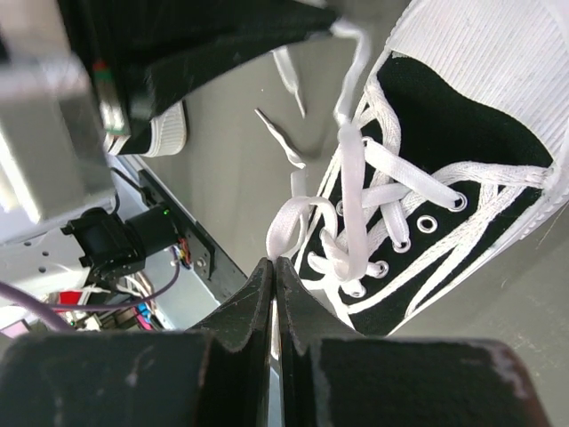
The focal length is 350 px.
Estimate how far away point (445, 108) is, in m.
0.135
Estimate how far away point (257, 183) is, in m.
0.329
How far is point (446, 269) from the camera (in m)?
0.157
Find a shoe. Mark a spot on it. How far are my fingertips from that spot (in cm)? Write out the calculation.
Where the fingertips would meet: at (275, 263), depth ≈ 14.9 cm
Shoe: at (460, 117), depth ≈ 13.3 cm
Forward = object depth - fingertip depth = 13.3 - 14.9 = -1.6 cm
Right of the fingertips ≈ 7.2 cm
Down from the fingertips ≈ -5.8 cm
Straight-line distance = √(forward² + right² + down²) = √((-1.6)² + 7.2² + (-5.8)²) = 9.4 cm
